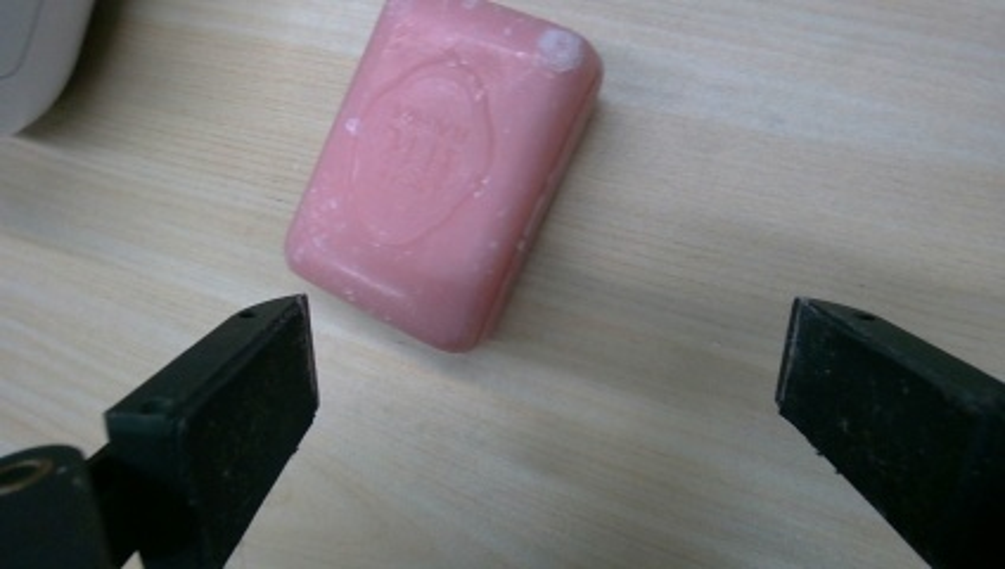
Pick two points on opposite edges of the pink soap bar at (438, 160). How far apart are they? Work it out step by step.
Physical span ≈ 5.3 cm
Edges: (337, 116), (545, 207)
Span in pixels = √((545 − 337)² + (207 − 116)²) = 227 px
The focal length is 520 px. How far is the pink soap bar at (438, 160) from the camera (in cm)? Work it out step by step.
Depth = focal length × physical span ÷ span in pixels = 520 × 5.3 ÷ 227 = 12.1 cm
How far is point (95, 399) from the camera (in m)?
0.169
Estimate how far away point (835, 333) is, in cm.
7.8
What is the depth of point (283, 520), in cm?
15.2
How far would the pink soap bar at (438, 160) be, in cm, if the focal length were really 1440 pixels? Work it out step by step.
Depth = focal length × physical span ÷ span in pixels = 1440 × 5.3 ÷ 227 = 33.6 cm
